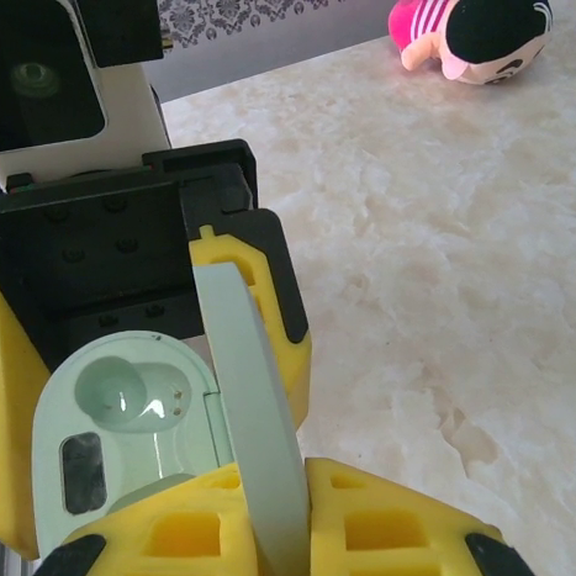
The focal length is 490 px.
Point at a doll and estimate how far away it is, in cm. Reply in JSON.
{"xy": [475, 37], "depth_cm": 48.0}
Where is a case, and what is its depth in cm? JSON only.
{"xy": [119, 432], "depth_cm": 10.0}
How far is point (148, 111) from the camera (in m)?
0.139
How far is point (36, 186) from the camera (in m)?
0.137
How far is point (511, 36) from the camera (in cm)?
47.4
